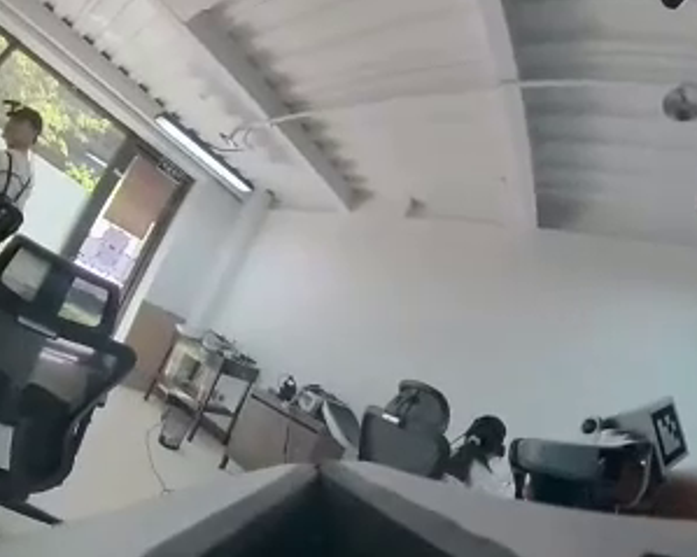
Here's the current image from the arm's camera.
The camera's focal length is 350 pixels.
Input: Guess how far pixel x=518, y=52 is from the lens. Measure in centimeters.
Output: 207.9 cm
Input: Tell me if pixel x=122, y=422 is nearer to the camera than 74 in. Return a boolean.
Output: False
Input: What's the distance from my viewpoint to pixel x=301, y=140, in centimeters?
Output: 390.1 cm
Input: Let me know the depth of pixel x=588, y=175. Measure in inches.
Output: 113.4 in
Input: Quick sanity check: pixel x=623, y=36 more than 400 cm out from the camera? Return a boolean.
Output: False
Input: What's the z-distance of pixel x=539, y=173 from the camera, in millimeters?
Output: 3147 mm
